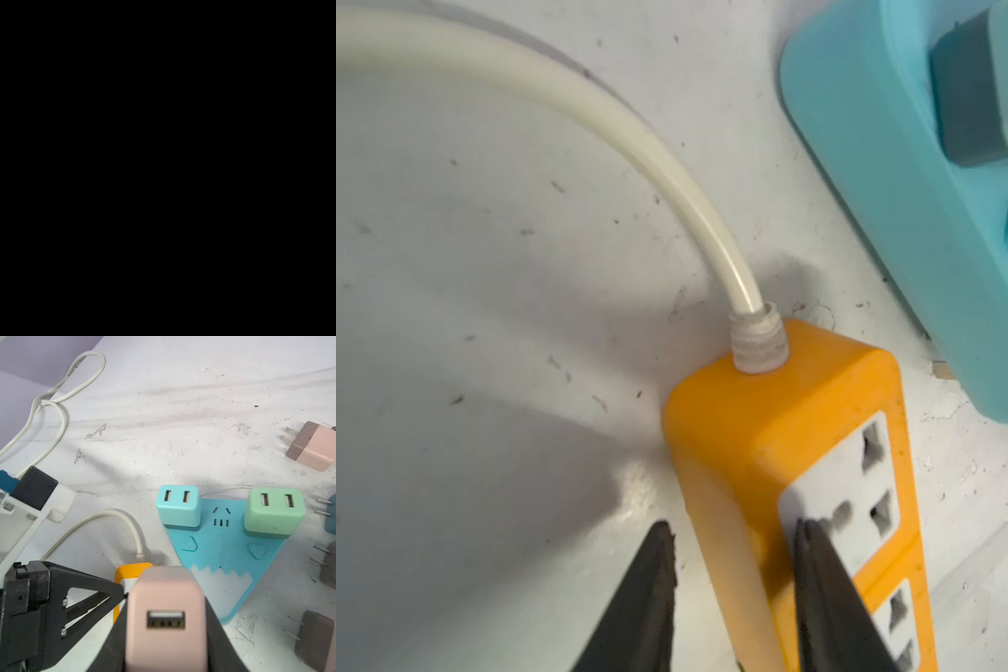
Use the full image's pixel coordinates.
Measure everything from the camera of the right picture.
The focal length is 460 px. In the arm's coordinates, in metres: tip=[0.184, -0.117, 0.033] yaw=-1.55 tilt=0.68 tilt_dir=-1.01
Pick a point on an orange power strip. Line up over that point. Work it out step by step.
Orange power strip: pixel (802, 402)
Going straight down, the gripper lands at: (737, 554)
Offset right in the image ≈ 0.013 m
Offset up in the image ≈ 0.029 m
Image right, in the arm's axes = (cos(yaw), sin(yaw)) = (cos(-1.55), sin(-1.55)) = (0.021, -1.000)
Image up, in the arm's axes = (-sin(yaw), cos(yaw)) = (1.000, 0.021)
Move = offset right * image right + offset up * image up = 0.013 * (0.021, -1.000) + 0.029 * (1.000, 0.021) = (0.029, -0.012) m
Goal = tip + move = (0.184, -0.117) + (0.029, -0.012) = (0.213, -0.129) m
Length of the move = sqrt(0.029^2 + (-0.012)^2) = 0.031 m
Lined up already (within 0.02 m)? 0.031 >= 0.02, so no
